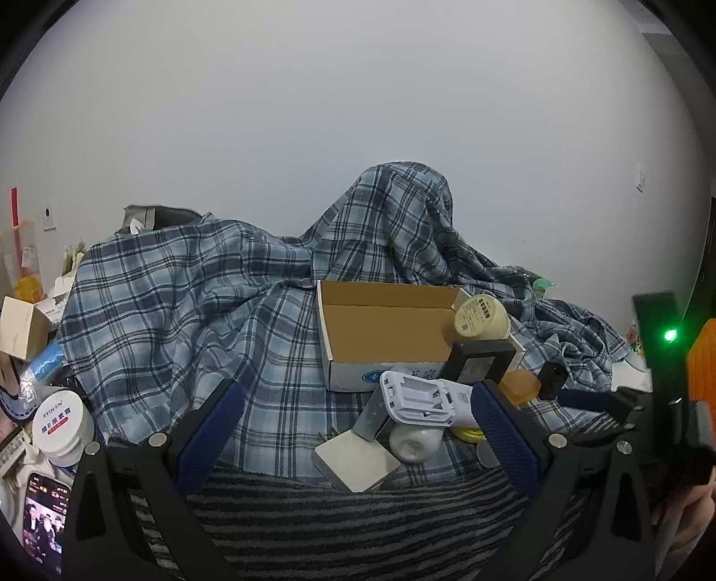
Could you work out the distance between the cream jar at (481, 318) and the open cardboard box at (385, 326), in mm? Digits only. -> 134
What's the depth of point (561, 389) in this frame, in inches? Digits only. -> 7.9
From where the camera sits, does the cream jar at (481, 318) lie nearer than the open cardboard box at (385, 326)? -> Yes
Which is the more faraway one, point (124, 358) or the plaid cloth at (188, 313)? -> plaid cloth at (188, 313)
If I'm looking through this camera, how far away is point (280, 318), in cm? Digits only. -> 33.9
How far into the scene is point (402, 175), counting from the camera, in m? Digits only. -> 0.408
